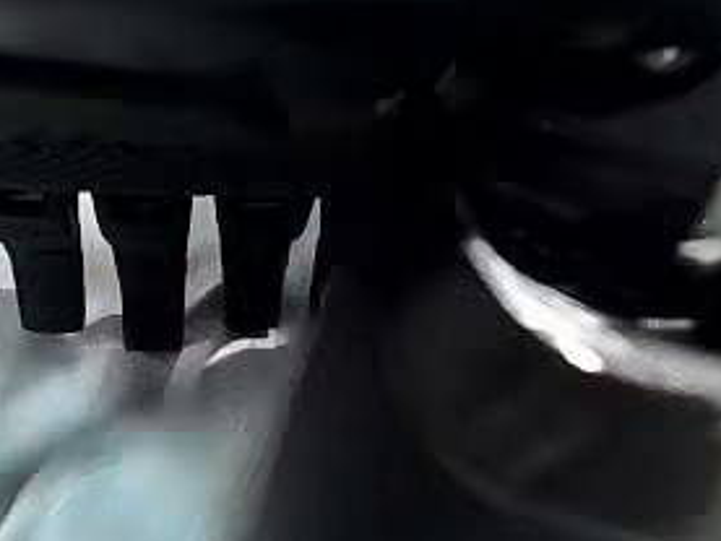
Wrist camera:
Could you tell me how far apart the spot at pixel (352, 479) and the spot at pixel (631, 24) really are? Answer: approx. 50 mm
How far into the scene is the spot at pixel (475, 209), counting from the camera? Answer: approx. 76 mm
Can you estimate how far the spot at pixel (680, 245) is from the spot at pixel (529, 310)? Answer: approx. 15 mm
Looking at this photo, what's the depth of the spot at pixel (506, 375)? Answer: approx. 81 mm
